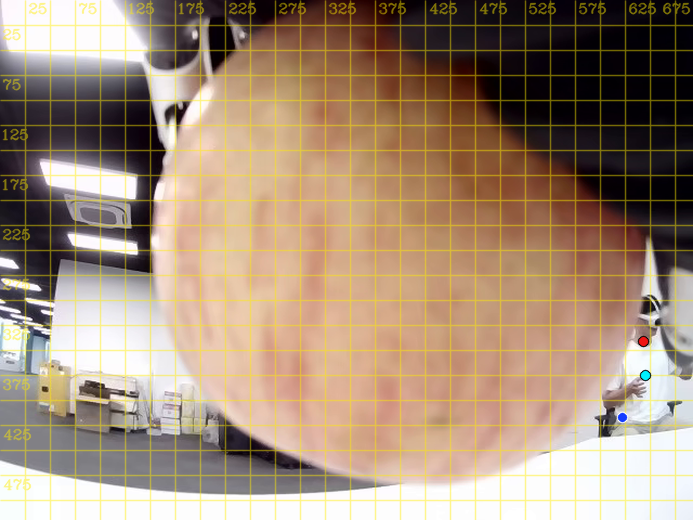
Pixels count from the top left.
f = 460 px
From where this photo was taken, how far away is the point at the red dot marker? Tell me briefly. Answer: The camera is 2.03 metres from the point at the red dot marker.
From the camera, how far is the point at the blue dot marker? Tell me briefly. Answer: Roughly 2.01 metres.
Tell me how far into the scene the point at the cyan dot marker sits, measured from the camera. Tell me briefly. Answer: Approximately 1.97 metres.
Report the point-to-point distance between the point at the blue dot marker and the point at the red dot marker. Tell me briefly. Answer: I'd say 0.44 metres.
